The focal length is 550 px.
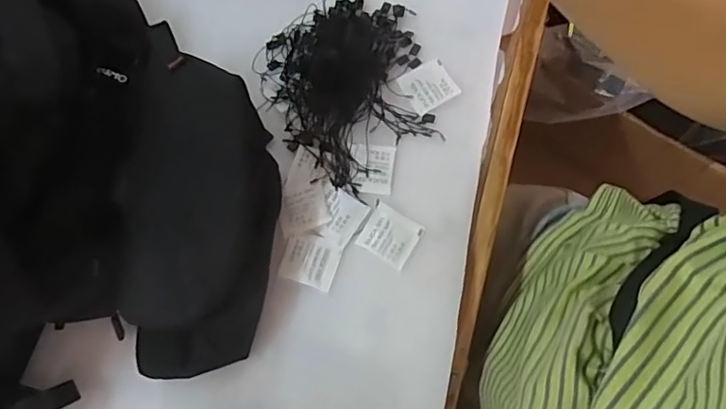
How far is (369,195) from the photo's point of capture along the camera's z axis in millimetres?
439

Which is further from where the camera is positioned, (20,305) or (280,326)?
(280,326)

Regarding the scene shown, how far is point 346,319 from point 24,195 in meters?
0.235

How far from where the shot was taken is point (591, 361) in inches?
13.52

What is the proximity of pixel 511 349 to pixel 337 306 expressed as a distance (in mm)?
132

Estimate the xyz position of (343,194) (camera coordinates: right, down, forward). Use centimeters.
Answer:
(-1.6, -0.8, 43.7)

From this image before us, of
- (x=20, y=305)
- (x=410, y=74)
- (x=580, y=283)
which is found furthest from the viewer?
(x=410, y=74)

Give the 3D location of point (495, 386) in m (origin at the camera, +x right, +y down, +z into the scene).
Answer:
(0.097, 0.134, 0.406)

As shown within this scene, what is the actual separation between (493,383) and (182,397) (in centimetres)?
23.1

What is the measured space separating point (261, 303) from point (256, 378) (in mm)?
55

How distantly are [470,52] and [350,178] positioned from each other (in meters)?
0.156

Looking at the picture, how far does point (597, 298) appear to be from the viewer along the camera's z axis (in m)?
0.365

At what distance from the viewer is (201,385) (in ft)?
1.326

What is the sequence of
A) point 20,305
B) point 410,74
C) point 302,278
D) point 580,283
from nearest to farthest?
point 20,305 < point 580,283 < point 302,278 < point 410,74

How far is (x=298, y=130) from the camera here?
0.450 m

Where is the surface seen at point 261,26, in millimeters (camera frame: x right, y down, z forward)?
(-92, -162, 496)

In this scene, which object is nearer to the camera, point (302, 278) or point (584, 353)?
point (584, 353)

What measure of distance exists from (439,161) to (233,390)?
238mm

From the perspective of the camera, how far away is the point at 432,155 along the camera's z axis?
0.449 metres

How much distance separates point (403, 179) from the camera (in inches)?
17.46

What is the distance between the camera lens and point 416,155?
1.474 ft

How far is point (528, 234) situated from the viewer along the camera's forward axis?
1.627ft

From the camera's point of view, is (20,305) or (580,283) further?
(580,283)
